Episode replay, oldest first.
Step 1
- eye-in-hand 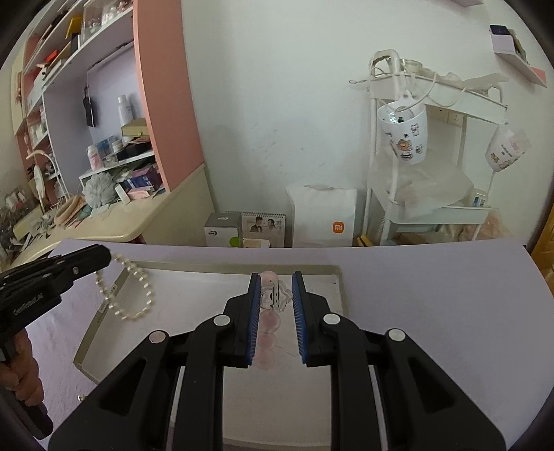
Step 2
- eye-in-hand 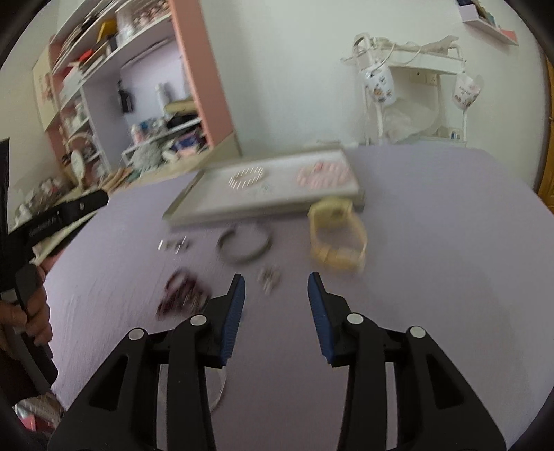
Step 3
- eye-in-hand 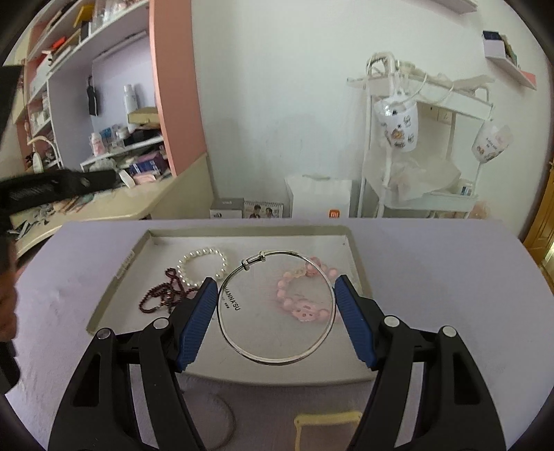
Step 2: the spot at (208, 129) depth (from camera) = 69 centimetres
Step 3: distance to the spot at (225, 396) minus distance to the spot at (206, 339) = -5 centimetres
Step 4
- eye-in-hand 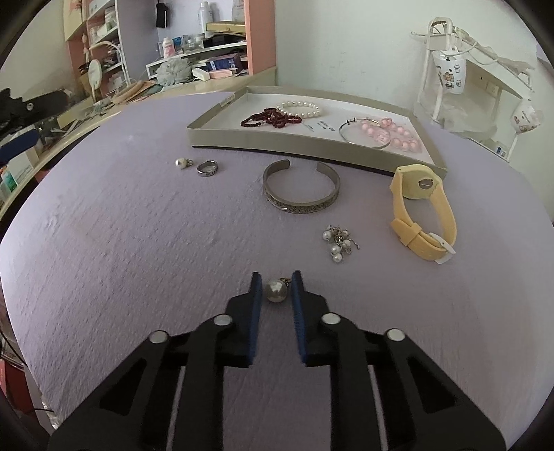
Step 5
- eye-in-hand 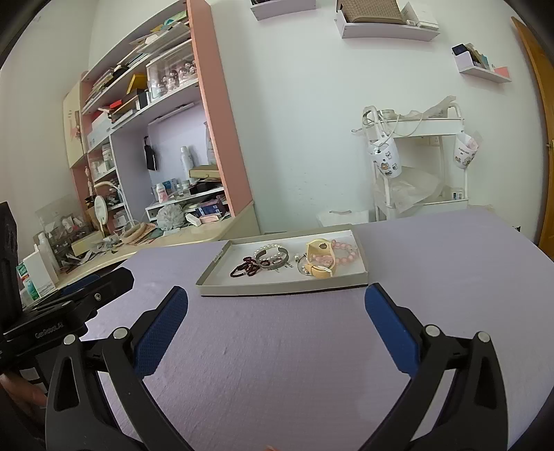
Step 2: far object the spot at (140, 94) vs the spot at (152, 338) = the spot at (140, 94)
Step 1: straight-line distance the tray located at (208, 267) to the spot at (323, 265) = 14 centimetres
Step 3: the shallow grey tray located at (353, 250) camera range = 25 centimetres
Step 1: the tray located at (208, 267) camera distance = 26 centimetres
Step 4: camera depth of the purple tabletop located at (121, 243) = 15 centimetres
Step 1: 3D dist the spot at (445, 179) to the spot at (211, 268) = 49 centimetres
